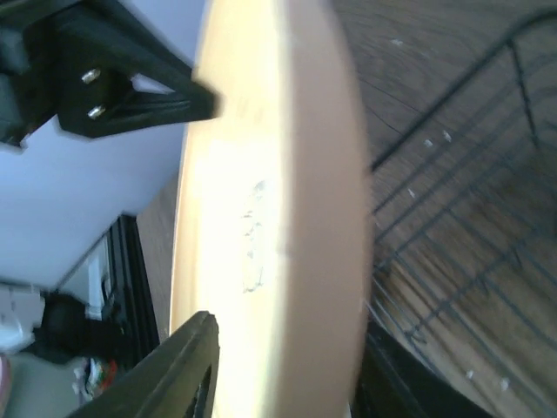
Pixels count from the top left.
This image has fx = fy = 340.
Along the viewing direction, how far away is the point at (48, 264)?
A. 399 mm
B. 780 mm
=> B
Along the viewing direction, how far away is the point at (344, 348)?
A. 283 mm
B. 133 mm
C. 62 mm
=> C
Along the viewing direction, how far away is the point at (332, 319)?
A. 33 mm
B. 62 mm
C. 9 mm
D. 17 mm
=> B
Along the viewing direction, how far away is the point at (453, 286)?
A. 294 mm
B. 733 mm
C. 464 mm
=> A
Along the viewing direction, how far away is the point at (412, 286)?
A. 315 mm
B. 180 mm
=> A
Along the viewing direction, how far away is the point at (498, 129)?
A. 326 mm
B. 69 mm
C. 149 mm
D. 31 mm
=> A
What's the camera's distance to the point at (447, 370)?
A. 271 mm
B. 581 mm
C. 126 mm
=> A
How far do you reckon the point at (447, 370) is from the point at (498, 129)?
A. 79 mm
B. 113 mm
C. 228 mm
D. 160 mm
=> C
